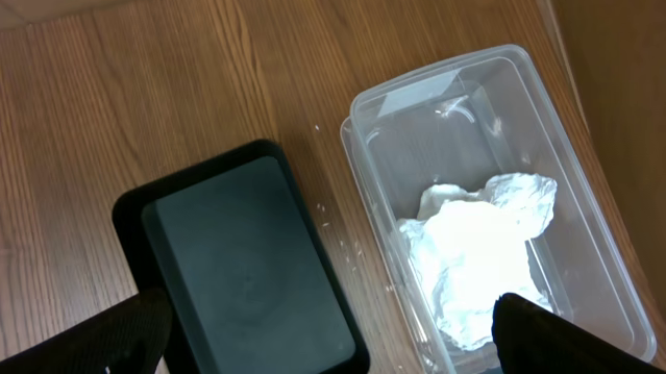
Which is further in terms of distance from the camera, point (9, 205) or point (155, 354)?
point (9, 205)

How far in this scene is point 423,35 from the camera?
1.440ft

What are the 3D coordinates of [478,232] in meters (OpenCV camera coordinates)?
(0.149, 0.047, 0.344)

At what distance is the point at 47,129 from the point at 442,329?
49.1 centimetres

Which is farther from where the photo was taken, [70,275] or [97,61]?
[97,61]

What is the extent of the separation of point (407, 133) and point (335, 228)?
0.145 m

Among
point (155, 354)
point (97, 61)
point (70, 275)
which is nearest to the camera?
point (155, 354)

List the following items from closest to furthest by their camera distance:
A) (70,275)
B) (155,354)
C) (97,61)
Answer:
1. (155,354)
2. (70,275)
3. (97,61)

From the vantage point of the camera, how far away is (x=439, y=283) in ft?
1.144

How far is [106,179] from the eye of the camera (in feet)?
1.266

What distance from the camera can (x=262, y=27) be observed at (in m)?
0.424

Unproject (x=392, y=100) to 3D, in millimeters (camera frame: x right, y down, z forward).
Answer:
(61, -89, 347)

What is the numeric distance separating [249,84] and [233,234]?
181 mm

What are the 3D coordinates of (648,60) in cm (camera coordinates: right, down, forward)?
(33.8, -13.5, 35.8)

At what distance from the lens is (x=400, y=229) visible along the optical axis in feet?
1.145

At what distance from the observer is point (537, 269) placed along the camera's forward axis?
15.58 inches

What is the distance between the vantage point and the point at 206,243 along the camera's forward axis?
0.384 m

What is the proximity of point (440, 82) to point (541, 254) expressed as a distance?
0.233m

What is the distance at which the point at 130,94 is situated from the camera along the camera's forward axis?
40.1 cm

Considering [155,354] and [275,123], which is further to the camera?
[275,123]

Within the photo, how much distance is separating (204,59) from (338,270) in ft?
0.986

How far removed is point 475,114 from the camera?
420 millimetres

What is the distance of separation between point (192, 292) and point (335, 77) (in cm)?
30.3
